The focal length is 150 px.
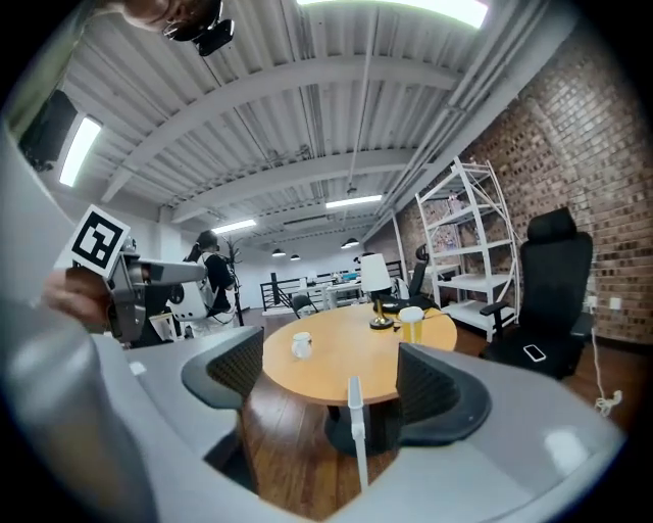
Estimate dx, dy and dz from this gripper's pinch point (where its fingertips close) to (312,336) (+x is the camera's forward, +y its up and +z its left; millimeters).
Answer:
(642, -355, 74)

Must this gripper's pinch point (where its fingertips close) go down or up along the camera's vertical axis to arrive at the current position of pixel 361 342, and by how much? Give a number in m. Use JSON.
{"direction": "down", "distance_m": 0.311}

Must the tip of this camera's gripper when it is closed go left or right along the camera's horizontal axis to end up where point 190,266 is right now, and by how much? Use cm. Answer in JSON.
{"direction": "left", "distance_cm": 17.4}

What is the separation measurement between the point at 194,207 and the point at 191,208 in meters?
0.094

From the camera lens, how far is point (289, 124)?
1530 mm

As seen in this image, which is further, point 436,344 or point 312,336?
point 312,336

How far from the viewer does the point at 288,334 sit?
0.814 meters

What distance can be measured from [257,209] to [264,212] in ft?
0.971

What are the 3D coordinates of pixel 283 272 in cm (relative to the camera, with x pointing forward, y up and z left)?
(478.1, -44.4, 143.8)

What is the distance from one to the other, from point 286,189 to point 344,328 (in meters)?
3.136

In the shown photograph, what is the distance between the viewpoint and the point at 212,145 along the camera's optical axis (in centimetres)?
148.9

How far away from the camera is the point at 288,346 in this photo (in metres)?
0.660

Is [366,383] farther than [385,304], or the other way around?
[385,304]

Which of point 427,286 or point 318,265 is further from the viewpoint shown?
point 318,265

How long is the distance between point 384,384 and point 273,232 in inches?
194.02

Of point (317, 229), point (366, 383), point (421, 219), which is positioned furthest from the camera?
point (317, 229)

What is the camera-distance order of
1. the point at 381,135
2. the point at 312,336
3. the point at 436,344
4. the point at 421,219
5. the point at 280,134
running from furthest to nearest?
the point at 421,219, the point at 381,135, the point at 280,134, the point at 312,336, the point at 436,344

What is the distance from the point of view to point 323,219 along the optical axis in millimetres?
4385

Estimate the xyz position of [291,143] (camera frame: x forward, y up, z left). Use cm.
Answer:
(187.1, 164.1, 52.8)

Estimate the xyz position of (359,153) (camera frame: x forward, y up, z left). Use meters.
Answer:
(2.244, 1.738, -0.522)

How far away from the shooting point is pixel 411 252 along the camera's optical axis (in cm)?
364.1

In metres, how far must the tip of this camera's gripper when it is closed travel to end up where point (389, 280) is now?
0.676

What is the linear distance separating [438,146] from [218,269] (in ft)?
9.940

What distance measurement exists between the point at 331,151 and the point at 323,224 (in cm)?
259.8

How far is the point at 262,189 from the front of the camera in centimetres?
235.5

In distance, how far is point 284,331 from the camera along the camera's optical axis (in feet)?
2.876

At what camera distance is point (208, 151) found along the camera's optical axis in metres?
1.556
